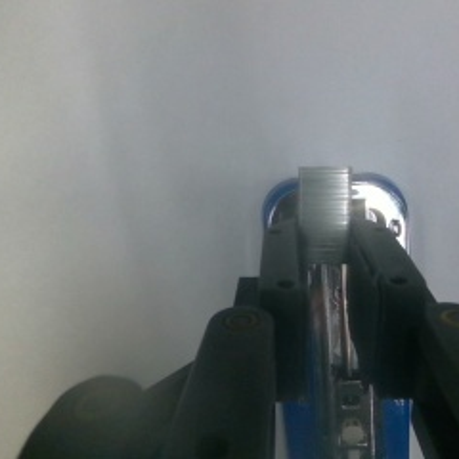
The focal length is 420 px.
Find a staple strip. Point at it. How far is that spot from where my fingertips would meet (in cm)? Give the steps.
Where the fingertips would meet: pixel (319, 253), depth ≈ 11.2 cm
Staple strip: pixel (324, 211), depth ≈ 11.0 cm
Forward = object depth − fingertip depth = 11.0 − 11.2 = -0.2 cm
Right of the fingertips ≈ 0.1 cm
Down from the fingertips ≈ -1.1 cm
Straight-line distance = √(forward² + right² + down²) = √((-0.2)² + 0.1² + (-1.1)²) = 1.1 cm
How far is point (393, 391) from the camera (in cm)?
7.7
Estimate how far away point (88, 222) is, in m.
0.176
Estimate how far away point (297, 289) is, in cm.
7.6
